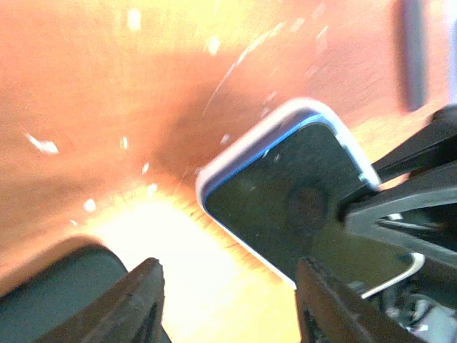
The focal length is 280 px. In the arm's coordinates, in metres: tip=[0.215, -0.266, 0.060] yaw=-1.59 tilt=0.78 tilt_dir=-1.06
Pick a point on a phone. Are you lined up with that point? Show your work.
Phone: pixel (276, 189)
Spot straight below the gripper: (152, 235)
Offset right in the image ≈ 0.039 m
Offset up in the image ≈ 0.024 m
Image right, in the arm's axes = (cos(yaw), sin(yaw)) = (cos(-1.59), sin(-1.59)) = (-0.019, -1.000)
Image up, in the arm's axes = (-sin(yaw), cos(yaw)) = (1.000, -0.019)
Move = offset right · image right + offset up · image up = 0.039 · (-0.019, -1.000) + 0.024 · (1.000, -0.019) = (0.023, -0.039) m
Goal = tip + move = (0.215, -0.266) + (0.023, -0.039) = (0.238, -0.305) m
Distance to move = √(0.023² + (-0.039)²) = 0.045 m
Lined up (within 0.02 m)? 0.045 ≥ 0.02, so no
